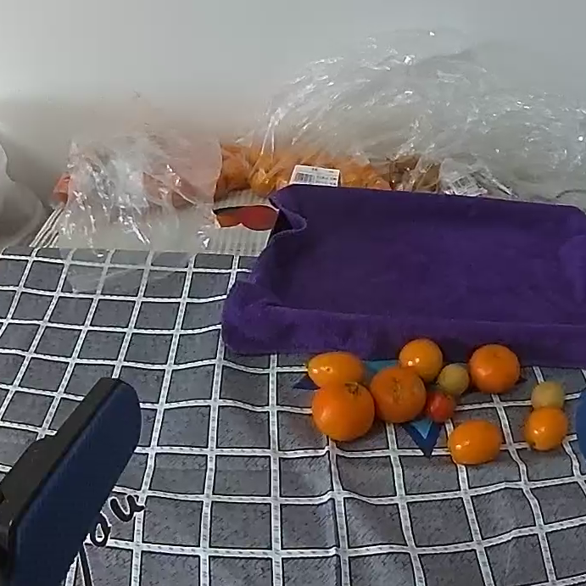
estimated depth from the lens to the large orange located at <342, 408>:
32.7 centimeters.
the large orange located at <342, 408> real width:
4.1 centimeters.
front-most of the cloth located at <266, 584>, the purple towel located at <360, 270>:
The cloth.
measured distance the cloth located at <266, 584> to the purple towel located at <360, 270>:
30.6 centimeters.
